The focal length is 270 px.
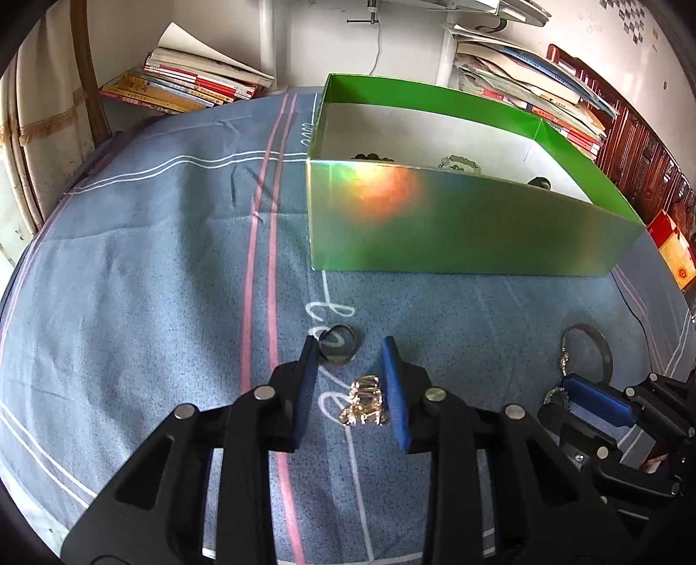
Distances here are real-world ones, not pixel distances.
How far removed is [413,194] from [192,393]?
0.467ft

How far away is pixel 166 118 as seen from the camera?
0.330 metres

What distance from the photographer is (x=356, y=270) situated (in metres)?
0.157

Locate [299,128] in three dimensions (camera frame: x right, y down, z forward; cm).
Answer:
(-5.7, -17.7, 28.4)

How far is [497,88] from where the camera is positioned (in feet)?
0.905

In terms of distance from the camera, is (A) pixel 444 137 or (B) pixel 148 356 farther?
(A) pixel 444 137

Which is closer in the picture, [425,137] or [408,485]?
[408,485]

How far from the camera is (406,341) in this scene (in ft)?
0.443

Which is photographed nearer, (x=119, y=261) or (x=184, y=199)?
(x=119, y=261)

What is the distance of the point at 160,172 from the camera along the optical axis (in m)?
0.224

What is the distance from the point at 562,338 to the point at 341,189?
0.564 feet

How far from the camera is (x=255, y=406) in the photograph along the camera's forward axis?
0.071 m

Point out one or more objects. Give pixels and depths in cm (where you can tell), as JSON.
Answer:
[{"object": "green box", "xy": [456, 225], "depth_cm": 12.7}, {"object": "dark ring", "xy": [337, 357]}]

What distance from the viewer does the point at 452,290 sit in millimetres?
156

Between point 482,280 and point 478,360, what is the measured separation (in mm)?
58

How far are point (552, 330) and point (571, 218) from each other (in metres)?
0.076

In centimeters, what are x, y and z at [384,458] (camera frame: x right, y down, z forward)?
(1.6, 8.2, 9.9)

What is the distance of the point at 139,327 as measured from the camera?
0.126 m
